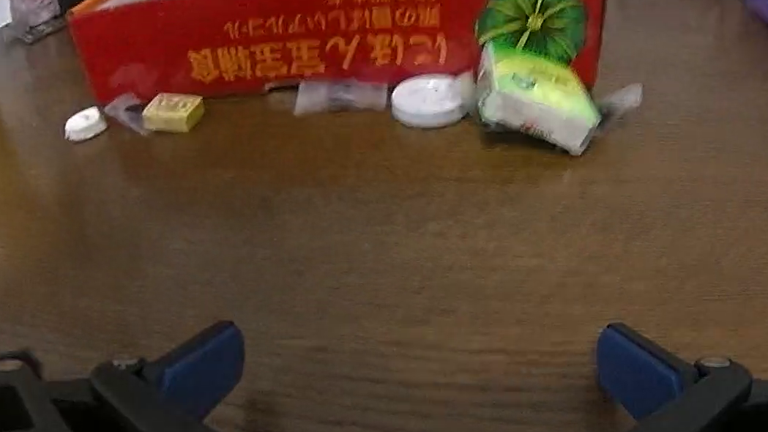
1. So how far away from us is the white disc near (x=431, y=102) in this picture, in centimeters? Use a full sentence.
In this image, the depth of the white disc near (x=431, y=102) is roughly 27.0 cm.
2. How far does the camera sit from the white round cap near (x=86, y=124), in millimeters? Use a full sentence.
The range from the camera to the white round cap near (x=86, y=124) is 288 mm.
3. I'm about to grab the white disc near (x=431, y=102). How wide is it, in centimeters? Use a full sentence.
The real-world width of the white disc near (x=431, y=102) is close to 3.7 cm.
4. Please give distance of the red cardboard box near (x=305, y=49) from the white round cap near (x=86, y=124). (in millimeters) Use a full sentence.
The real-world distance between the red cardboard box near (x=305, y=49) and the white round cap near (x=86, y=124) is approximately 148 mm.
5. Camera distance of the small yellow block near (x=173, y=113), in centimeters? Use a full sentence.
The small yellow block near (x=173, y=113) has a depth from the camera of 28.0 cm.
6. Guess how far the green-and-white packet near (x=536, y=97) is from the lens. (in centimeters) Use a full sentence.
The estimated depth of the green-and-white packet near (x=536, y=97) from the camera is 22.6 cm.
